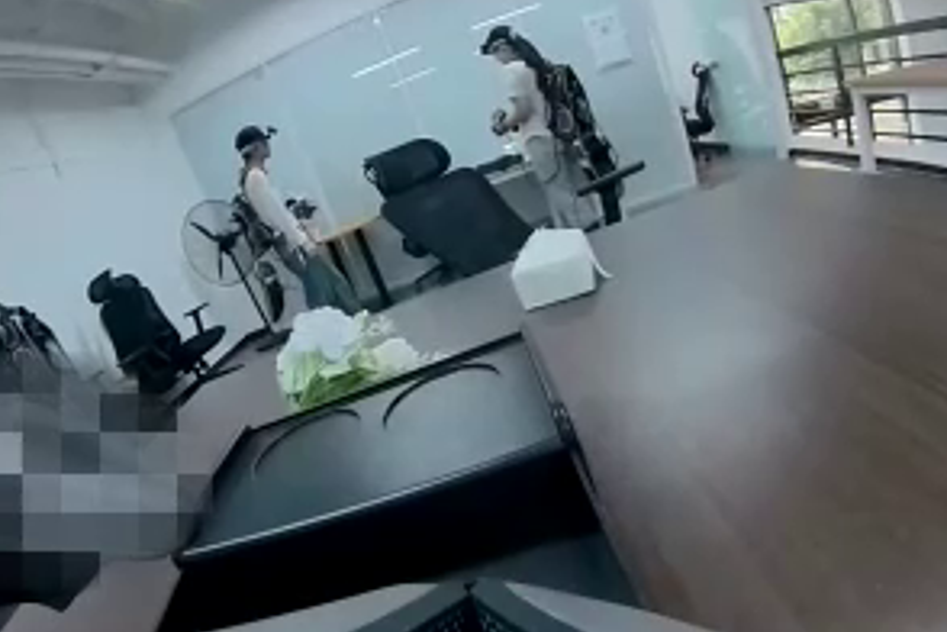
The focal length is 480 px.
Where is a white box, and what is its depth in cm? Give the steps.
Location: (555, 269)
Edges: (510, 278), (593, 254)
Apparent size = sqrt((593 - 510)^2 + (278 - 254)^2) = 86 px
Actual size ≈ 10.4 cm
Distance = focal length * actual size / apparent size = 480 * 10.4 / 86 = 58.0 cm
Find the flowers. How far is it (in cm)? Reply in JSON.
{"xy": [343, 362], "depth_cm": 45.5}
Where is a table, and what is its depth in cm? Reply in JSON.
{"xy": [893, 407], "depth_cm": 23.9}
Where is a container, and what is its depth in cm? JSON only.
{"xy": [384, 462], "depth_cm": 27.0}
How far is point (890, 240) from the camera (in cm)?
41.4
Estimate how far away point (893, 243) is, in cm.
40.5
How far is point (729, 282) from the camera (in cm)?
46.7
